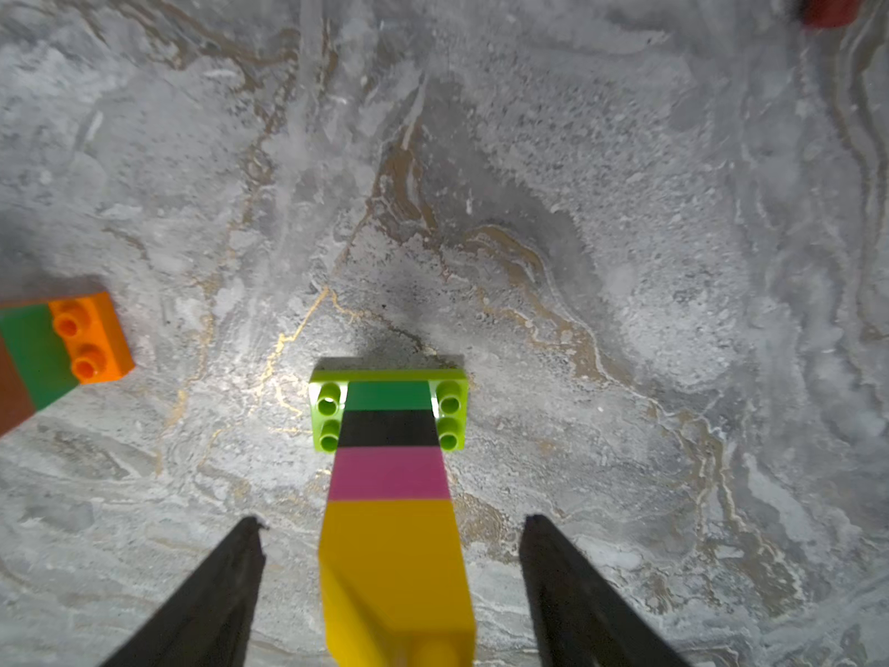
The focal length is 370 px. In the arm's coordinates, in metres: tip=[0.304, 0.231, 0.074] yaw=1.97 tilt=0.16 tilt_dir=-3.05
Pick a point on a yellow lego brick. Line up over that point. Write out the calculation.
Yellow lego brick: pixel (392, 566)
Going straight down, the gripper lands at: (391, 398)
Gap right in the picture ≈ -0.002 m
Gap up in the picture ≈ 0.010 m (measured in the arm's xy plane; from this camera angle, the point appears below the landing spot)
Picture right, in the arm's axes = (cos(yaw), sin(yaw)) = (cos(1.97), sin(1.97)) = (-0.389, 0.921)
Picture up, in the arm's axes = (-sin(yaw), cos(yaw)) = (-0.921, -0.389)
Move = gap right * picture right + gap up * picture up = -0.002 * (-0.389, 0.921) + 0.010 * (-0.921, -0.389) = (-0.008, -0.006) m
Target = tip + move = (0.304, 0.231) + (-0.008, -0.006) = (0.296, 0.225) m
Length of the move = sqrt((-0.008)^2 + (-0.006)^2) = 0.010 m
Lined up already (within 0.02 m)? 0.010 < 0.02, so yes
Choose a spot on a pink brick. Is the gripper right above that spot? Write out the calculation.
Pink brick: pixel (374, 473)
Going straight down, the gripper lands at: (391, 398)
Gap right in the picture ≈ -0.007 m
Gap up in the picture ≈ 0.013 m (measured in the arm's xy plane; from this camera angle, the point appears below the landing spot)
Picture right, in the arm's axes = (cos(yaw), sin(yaw)) = (cos(1.97), sin(1.97)) = (-0.389, 0.921)
Picture up, in the arm's axes = (-sin(yaw), cos(yaw)) = (-0.921, -0.389)
Move = gap right * picture right + gap up * picture up = -0.007 * (-0.389, 0.921) + 0.013 * (-0.921, -0.389) = (-0.009, -0.012) m
Target = tip + move = (0.304, 0.231) + (-0.009, -0.012) = (0.295, 0.219) m
Length of the move = sqrt((-0.009)^2 + (-0.012)^2) = 0.015 m
Lined up (within 0.02 m)? 0.015 < 0.02, so yes
